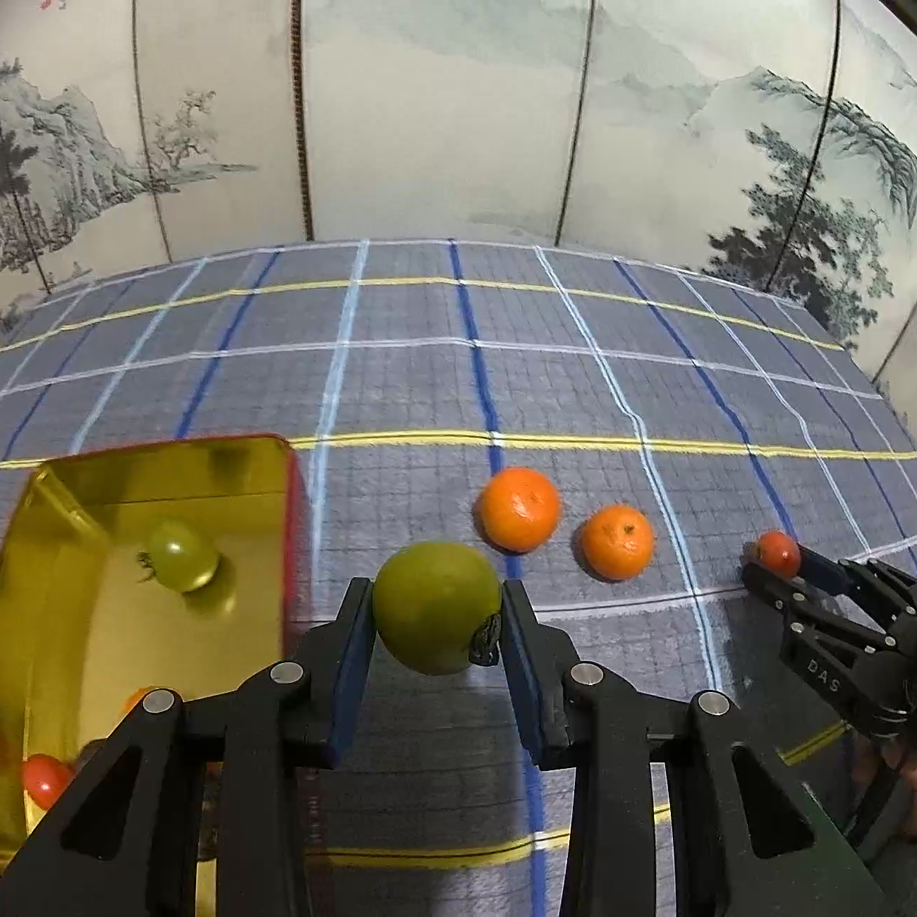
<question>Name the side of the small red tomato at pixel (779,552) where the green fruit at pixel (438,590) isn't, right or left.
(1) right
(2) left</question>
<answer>(1) right</answer>
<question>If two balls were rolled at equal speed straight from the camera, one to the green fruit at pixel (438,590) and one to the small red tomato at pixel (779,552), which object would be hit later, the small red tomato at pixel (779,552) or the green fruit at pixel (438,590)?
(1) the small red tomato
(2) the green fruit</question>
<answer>(1) the small red tomato</answer>
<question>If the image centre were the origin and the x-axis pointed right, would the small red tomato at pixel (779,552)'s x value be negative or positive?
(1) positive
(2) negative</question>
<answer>(1) positive</answer>
